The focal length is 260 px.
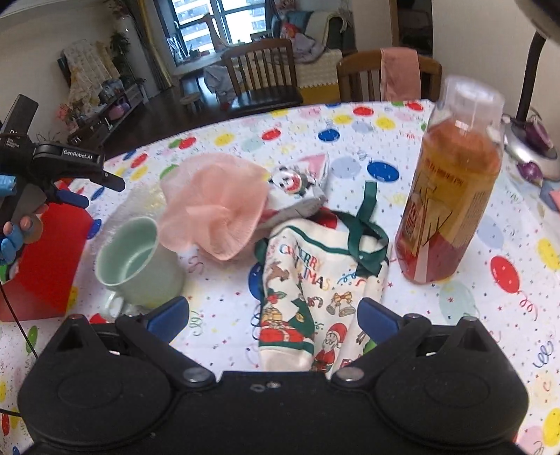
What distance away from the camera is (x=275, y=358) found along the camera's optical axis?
0.156m

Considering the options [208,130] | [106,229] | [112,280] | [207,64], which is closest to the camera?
[112,280]

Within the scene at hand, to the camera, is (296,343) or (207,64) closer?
(296,343)

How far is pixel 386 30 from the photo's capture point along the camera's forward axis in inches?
51.75

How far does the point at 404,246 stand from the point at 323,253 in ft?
0.273

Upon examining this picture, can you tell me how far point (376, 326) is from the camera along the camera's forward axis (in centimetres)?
10.4

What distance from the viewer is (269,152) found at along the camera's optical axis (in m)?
0.419

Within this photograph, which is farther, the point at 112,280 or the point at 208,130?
the point at 208,130

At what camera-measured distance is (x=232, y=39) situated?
11.853ft

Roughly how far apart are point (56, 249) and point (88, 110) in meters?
3.396

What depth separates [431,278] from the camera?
0.221 meters

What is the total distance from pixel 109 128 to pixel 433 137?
3703mm

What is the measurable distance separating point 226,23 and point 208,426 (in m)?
5.252

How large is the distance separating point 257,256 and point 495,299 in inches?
10.31

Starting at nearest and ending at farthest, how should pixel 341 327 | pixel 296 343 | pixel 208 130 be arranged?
pixel 296 343
pixel 341 327
pixel 208 130

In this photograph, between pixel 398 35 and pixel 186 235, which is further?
pixel 398 35

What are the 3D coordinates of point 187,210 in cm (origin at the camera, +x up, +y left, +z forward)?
(2.8, 8.1, 22.9)

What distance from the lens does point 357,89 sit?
0.807 metres

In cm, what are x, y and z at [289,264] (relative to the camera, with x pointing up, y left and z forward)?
(-1.9, -1.1, 22.0)

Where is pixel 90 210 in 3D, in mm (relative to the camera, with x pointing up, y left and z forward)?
(65, 389, 444)

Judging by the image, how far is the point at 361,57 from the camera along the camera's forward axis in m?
0.720

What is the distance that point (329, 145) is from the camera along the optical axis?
40.3cm

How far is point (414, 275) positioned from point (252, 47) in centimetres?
169.0
